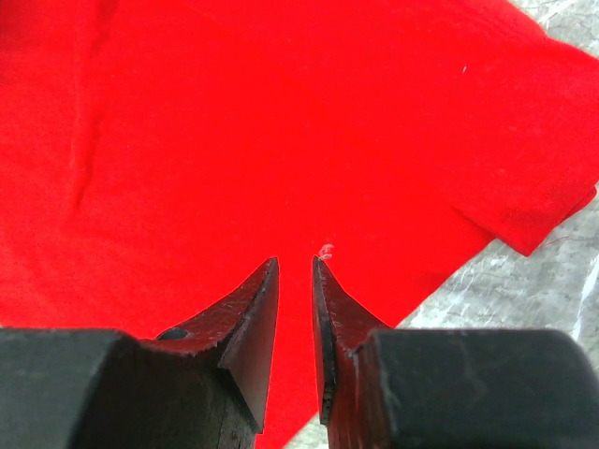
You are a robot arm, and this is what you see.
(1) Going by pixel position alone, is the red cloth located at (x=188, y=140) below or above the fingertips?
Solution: above
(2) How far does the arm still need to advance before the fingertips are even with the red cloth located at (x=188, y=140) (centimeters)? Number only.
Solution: 10.5
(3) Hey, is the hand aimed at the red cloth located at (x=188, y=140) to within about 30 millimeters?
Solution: no
